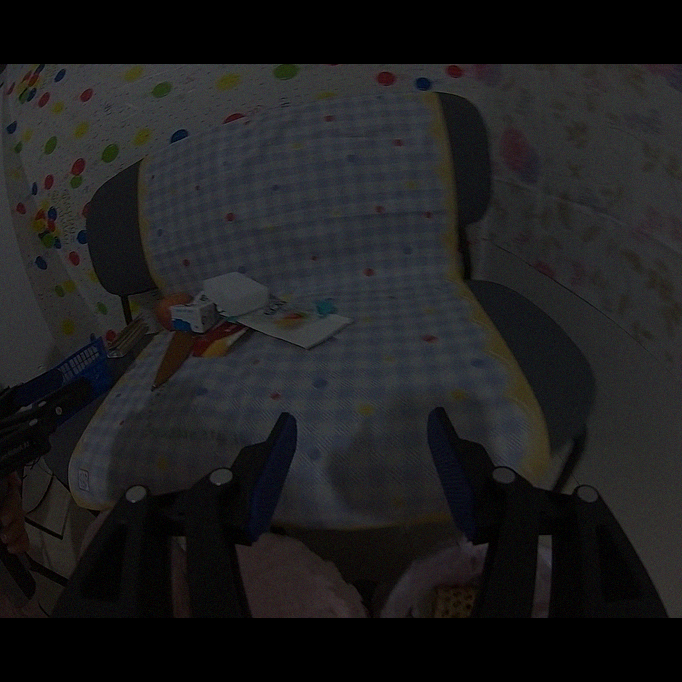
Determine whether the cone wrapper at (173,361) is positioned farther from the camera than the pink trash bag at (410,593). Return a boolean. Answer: true
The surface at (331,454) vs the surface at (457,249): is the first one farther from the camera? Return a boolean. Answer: false
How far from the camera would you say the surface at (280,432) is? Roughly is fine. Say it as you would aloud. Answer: ten centimetres
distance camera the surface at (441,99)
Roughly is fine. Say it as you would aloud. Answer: thirty-eight centimetres
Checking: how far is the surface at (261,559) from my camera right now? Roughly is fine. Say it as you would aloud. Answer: twenty-two centimetres
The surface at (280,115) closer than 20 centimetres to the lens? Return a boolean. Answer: false
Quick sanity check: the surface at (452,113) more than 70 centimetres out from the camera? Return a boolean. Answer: false
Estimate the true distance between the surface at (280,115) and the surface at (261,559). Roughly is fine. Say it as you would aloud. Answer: sixty-two centimetres
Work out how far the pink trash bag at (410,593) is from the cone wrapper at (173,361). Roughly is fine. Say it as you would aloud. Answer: forty-six centimetres
